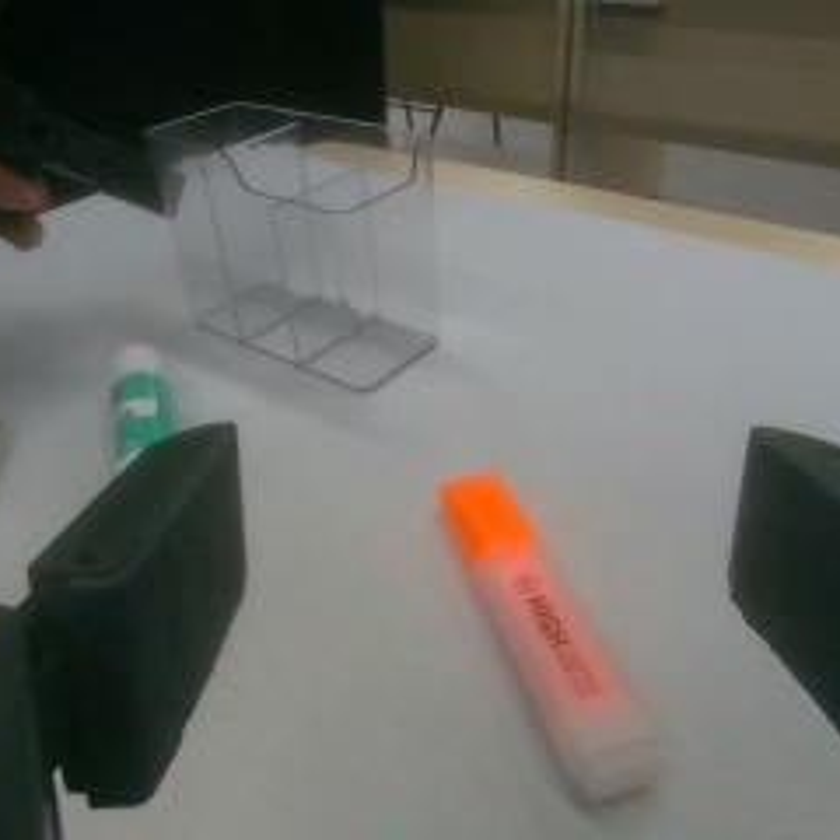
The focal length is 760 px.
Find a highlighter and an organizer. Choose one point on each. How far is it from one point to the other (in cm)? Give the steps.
Highlighter: at (603, 740), depth ≈ 19.1 cm
Organizer: at (323, 306), depth ≈ 34.3 cm
Difference across the image ≈ 15.9 cm
Depth difference = 34.3 − 19.1 = 15.2 cm
Straight-line distance = √(difference across the image² + depth difference²) = √(15.9² + 15.2²) = 22.0 cm
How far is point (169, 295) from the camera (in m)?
0.439
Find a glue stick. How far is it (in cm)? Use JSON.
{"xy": [138, 393], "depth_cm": 31.1}
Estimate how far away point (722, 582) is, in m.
0.248
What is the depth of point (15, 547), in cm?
27.8
